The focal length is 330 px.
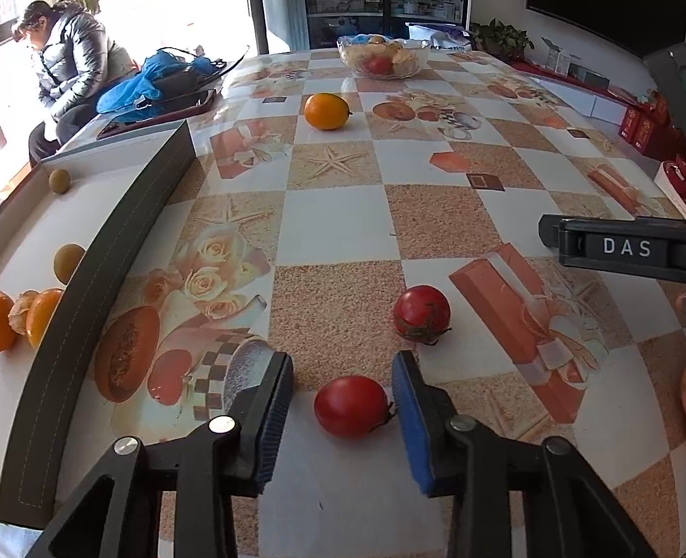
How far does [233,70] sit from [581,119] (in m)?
0.527

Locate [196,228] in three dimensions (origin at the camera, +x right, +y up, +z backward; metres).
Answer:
(-0.088, 0.030, -0.184)

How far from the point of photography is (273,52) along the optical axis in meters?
1.248

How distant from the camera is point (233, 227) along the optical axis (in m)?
0.183

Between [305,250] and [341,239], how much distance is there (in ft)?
0.065

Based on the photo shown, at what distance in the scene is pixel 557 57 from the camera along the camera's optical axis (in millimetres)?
1485

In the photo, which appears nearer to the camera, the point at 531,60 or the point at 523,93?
the point at 523,93

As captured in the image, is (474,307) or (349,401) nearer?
(349,401)

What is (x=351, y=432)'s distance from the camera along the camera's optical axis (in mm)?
103

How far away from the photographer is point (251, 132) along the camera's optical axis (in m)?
0.266

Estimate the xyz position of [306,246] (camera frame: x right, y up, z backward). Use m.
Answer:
(-0.019, 0.017, -0.172)

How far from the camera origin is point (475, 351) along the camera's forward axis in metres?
0.130

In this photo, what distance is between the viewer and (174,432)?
0.108m

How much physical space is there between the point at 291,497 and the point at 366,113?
0.998 ft

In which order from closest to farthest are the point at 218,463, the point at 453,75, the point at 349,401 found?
the point at 218,463 → the point at 349,401 → the point at 453,75

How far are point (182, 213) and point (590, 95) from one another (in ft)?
8.428

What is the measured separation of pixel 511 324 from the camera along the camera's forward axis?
138 millimetres
